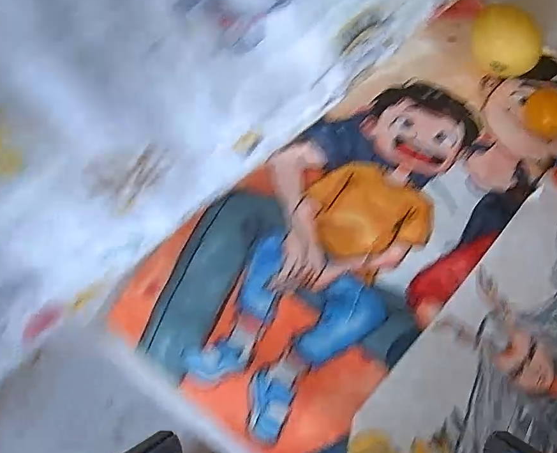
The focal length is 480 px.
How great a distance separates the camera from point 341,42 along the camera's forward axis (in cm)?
22.0

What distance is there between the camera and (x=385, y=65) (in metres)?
0.328

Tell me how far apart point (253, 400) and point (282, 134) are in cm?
14.0

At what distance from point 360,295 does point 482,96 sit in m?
0.180

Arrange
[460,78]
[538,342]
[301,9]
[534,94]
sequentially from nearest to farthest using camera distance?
[301,9]
[538,342]
[534,94]
[460,78]

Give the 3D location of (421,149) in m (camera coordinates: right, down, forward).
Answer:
(0.092, -0.053, 0.300)

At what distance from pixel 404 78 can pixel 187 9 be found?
21.3cm

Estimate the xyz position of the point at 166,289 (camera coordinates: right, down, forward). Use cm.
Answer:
(-6.5, 3.5, 26.9)

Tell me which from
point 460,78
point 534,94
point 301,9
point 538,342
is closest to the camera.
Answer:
point 301,9

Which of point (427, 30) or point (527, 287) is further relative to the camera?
point (427, 30)

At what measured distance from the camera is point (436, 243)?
0.890 ft

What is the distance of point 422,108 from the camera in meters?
0.314

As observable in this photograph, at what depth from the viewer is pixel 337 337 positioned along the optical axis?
0.250m

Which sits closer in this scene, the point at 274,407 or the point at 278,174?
the point at 274,407

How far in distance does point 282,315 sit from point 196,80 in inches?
5.42

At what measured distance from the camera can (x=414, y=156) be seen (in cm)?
29.8

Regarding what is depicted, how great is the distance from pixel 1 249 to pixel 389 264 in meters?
0.203

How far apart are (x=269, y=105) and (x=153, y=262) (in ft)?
0.387

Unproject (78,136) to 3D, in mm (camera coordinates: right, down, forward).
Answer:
(-70, -34, 155)

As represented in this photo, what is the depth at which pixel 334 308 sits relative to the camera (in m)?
0.257

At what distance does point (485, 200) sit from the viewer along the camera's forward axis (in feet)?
0.920

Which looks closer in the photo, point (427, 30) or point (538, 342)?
point (538, 342)

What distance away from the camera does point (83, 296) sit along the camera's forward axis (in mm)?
223
